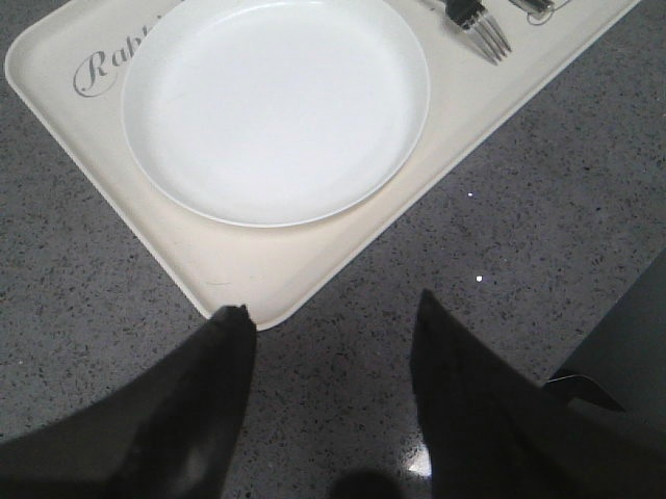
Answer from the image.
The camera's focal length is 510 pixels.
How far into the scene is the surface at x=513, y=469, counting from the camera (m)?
0.07

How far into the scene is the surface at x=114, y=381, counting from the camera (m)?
0.27

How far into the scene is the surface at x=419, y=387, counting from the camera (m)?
0.11

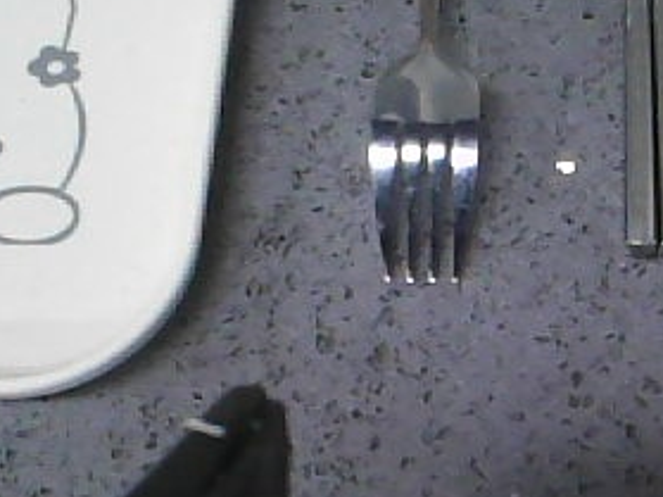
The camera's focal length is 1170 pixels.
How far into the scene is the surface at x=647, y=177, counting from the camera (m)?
0.25

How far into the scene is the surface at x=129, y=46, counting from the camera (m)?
0.28

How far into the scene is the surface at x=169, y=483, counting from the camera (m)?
0.10

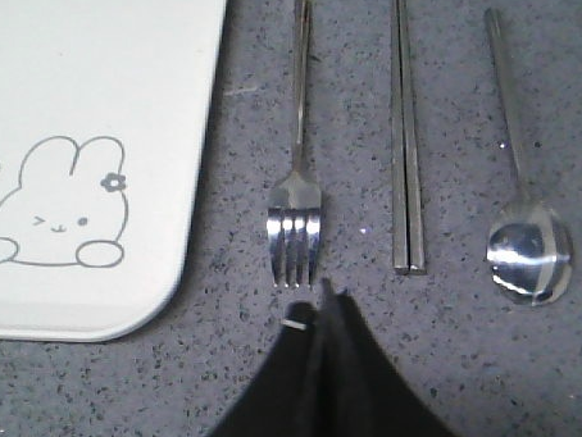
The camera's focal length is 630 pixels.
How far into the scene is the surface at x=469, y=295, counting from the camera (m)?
0.27

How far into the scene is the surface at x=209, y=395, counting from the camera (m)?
0.25

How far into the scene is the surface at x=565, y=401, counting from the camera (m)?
0.25

